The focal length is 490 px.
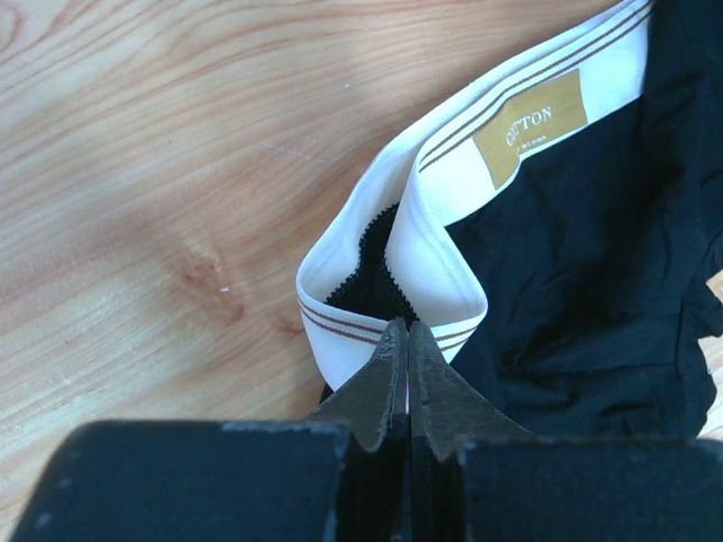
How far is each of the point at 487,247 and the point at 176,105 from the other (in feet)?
0.39

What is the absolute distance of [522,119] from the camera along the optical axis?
0.18m

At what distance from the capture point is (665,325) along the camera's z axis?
189 millimetres

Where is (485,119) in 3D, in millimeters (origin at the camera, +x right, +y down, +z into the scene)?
(45, -56, 176)

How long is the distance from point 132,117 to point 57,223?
0.133ft

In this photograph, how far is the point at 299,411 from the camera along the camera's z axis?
19.1 centimetres

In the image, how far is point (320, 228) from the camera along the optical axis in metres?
0.18

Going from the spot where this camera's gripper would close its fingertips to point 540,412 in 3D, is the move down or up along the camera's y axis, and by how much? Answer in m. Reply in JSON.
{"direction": "down", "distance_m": 0.040}

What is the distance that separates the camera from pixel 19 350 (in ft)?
0.55

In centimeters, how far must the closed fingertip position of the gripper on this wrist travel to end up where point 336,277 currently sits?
3.3

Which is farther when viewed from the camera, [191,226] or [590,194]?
[590,194]

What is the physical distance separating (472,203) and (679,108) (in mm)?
98

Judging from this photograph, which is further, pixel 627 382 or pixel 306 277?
pixel 627 382

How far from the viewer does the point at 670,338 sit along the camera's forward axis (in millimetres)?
192

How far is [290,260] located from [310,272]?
0.070ft

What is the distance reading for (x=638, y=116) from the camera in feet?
0.64

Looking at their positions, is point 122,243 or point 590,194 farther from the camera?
point 590,194

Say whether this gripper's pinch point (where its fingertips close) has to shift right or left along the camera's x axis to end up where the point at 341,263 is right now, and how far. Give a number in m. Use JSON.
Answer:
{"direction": "left", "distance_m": 0.021}

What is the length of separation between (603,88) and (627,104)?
0.55 inches

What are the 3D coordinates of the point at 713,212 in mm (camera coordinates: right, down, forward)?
(145, -24, 187)

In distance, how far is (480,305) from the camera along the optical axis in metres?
0.15

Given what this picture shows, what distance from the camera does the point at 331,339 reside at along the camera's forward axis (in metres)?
0.15

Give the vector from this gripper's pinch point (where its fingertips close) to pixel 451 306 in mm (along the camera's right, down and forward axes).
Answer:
(15, -7, 7)

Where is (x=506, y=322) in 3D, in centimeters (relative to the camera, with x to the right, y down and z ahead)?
(6.0, 2.1, 19.5)

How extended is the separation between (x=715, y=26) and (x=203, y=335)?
241 millimetres
